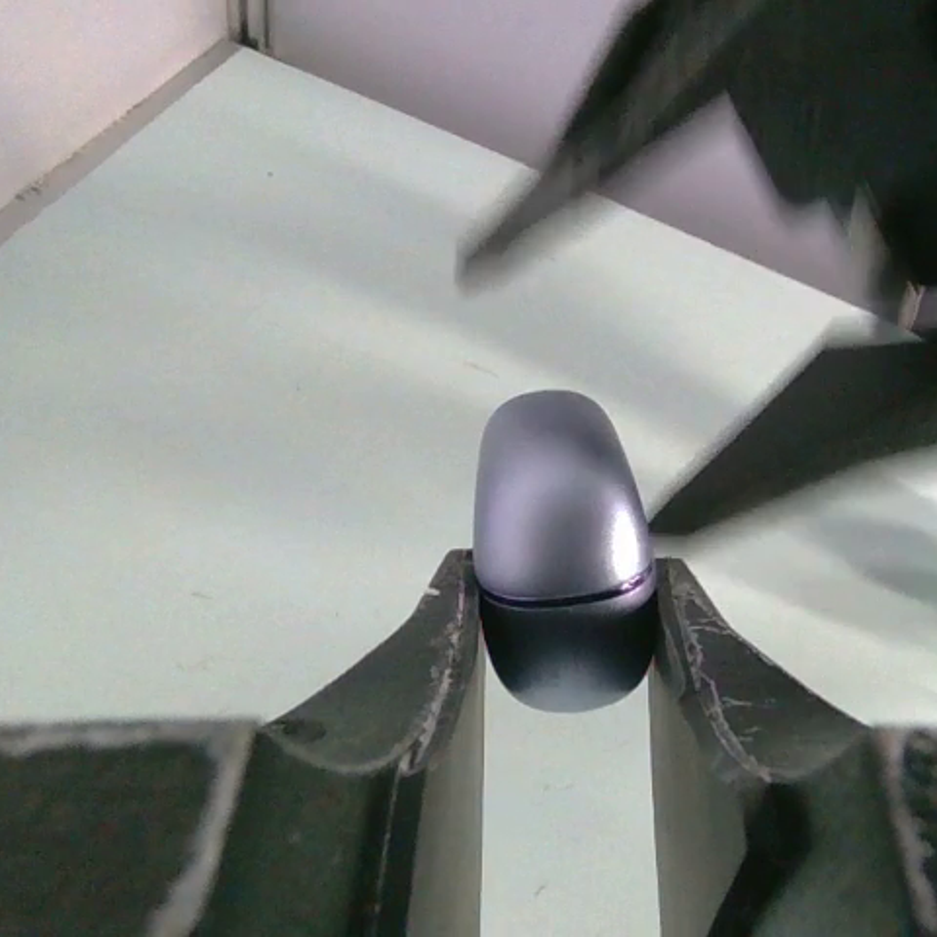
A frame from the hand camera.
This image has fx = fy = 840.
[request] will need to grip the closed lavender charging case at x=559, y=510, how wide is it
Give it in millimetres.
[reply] roughly 26 mm
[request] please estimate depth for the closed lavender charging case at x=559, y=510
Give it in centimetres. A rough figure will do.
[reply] roughly 12 cm
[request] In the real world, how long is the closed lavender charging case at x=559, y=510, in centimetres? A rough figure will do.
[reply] roughly 5 cm
